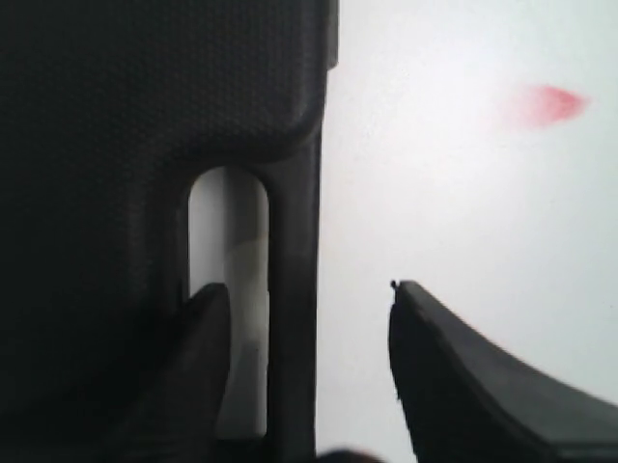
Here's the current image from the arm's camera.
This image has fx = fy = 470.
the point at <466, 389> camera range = 2.9 inches
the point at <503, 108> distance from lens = 6.4 inches
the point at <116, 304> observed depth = 4.1 inches
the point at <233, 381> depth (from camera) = 6.4 inches
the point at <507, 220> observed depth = 6.7 inches
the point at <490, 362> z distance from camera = 3.2 inches
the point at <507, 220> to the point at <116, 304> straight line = 5.2 inches
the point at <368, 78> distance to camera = 6.2 inches
